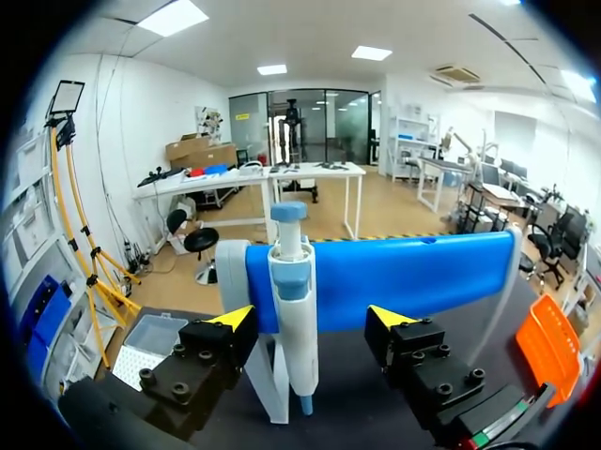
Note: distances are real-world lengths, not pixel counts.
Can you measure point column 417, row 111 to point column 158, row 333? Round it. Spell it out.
five hundred sixteen centimetres
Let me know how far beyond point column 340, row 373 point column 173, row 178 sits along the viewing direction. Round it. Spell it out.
one hundred twenty-two centimetres
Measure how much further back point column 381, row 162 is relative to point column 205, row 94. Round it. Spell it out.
one hundred thirty-four centimetres
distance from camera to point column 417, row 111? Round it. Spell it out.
three hundred forty-two centimetres
